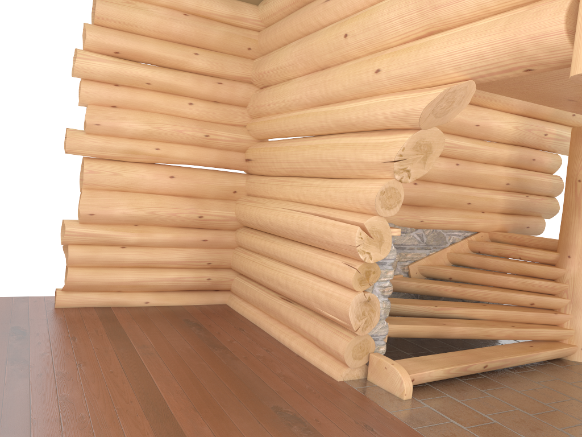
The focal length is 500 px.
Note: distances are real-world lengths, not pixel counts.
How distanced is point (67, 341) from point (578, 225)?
6.12 m

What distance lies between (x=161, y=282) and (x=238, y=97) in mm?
2837

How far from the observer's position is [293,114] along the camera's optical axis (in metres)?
6.20

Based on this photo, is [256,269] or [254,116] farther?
[254,116]

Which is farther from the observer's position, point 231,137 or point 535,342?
point 231,137

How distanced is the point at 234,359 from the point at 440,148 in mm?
2920

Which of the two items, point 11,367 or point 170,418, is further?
point 11,367

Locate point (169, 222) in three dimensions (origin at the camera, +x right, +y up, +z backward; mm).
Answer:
(-1692, -59, -7026)

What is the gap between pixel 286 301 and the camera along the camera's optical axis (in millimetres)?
6167

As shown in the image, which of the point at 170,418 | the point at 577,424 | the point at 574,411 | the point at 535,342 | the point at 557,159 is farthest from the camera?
the point at 557,159

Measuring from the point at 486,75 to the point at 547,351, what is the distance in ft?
12.2

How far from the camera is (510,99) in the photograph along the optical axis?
715 centimetres

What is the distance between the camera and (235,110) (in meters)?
7.31

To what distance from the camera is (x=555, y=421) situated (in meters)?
4.39

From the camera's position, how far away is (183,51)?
6812mm

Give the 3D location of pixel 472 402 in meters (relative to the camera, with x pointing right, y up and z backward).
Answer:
(1.68, -1.70, -4.65)

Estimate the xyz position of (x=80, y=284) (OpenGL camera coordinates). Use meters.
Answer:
(-2.73, -0.86, -6.56)

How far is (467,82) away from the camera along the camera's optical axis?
3837 mm

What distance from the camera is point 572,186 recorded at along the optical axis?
250 inches

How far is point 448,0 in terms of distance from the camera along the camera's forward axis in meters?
3.91

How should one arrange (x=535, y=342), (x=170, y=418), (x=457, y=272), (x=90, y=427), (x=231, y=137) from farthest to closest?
(x=231, y=137), (x=457, y=272), (x=535, y=342), (x=170, y=418), (x=90, y=427)

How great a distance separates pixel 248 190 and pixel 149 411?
4.05 m

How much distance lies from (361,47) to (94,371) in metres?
3.99
